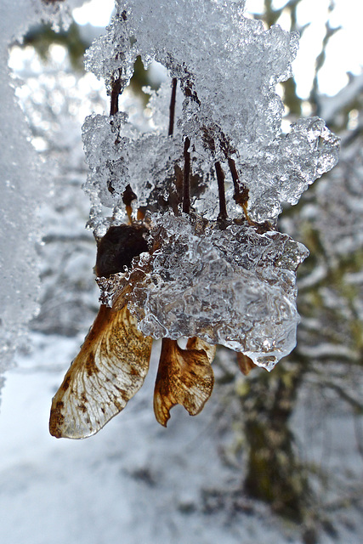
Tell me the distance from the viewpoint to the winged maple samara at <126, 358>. roughly 8.2 cm
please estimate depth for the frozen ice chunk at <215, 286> roughly 6.8 cm
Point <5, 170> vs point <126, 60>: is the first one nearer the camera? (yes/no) no
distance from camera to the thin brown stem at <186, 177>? roughly 7.6 cm
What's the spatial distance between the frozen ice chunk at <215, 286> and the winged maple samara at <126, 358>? roughly 2.5 cm
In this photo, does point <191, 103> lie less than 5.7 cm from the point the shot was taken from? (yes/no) no
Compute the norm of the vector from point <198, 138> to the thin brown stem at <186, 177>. roughly 0.7 cm
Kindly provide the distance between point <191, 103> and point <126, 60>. roughly 1.5 cm
